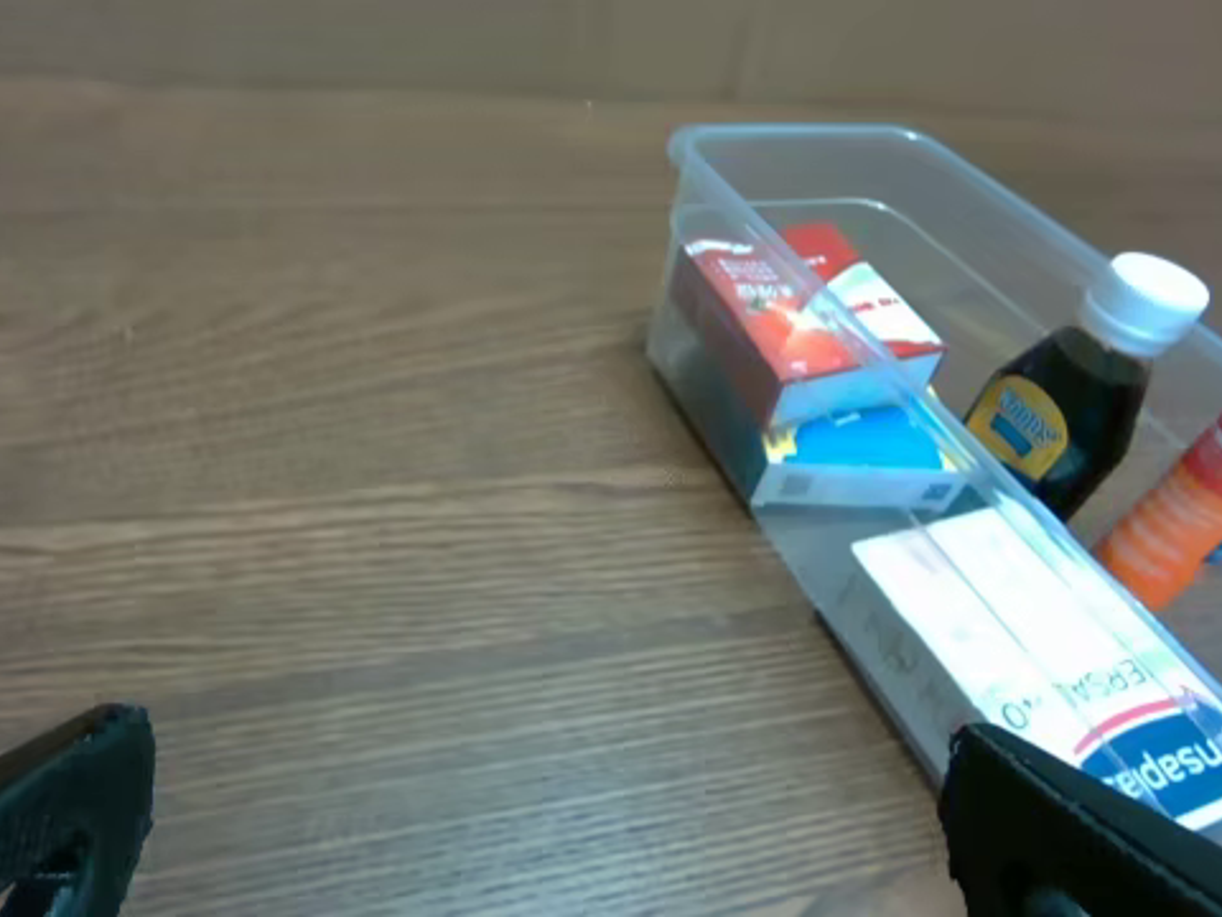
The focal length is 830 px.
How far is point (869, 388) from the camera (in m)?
0.296
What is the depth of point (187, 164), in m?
0.449
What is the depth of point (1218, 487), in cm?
24.4
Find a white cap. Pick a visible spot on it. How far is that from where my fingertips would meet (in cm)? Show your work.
Where the fingertips would meet: pixel (537, 754), depth ≈ 9.5 cm
White cap: pixel (1149, 296), depth ≈ 25.0 cm
Ahead = object depth - fingertip depth = 25.0 - 9.5 = 15.5 cm
Right of the fingertips ≈ 18.5 cm
Down from the fingertips ≈ -8.4 cm
Distance = √(ahead² + right² + down²) = √(15.5² + 18.5² + (-8.4)²) = 25.6 cm
